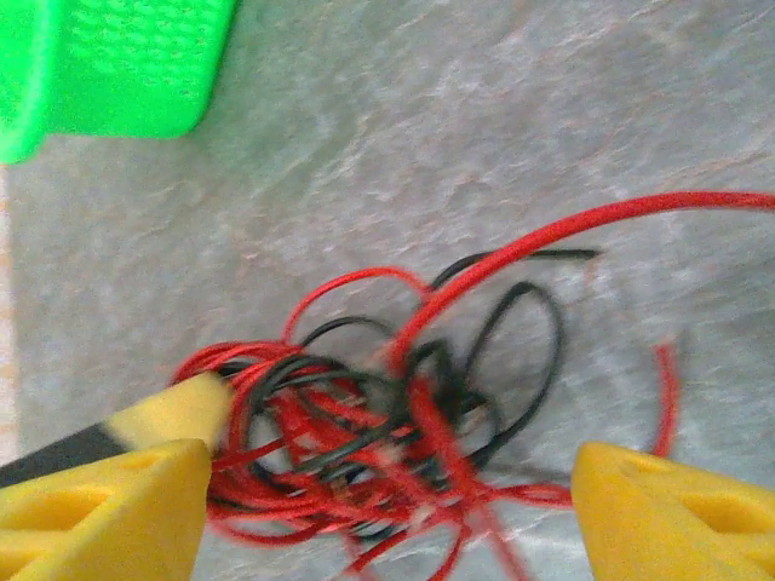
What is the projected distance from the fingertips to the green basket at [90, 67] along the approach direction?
Around 17.5 centimeters forward.

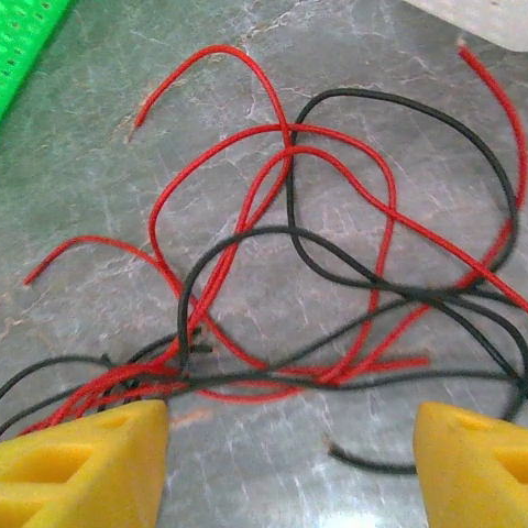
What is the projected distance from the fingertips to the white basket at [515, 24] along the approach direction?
Around 13.5 centimeters forward.

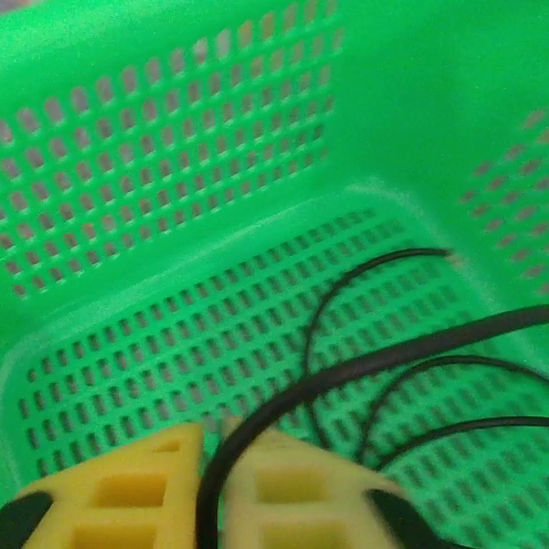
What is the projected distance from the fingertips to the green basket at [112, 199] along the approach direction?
Around 7.8 centimeters forward.

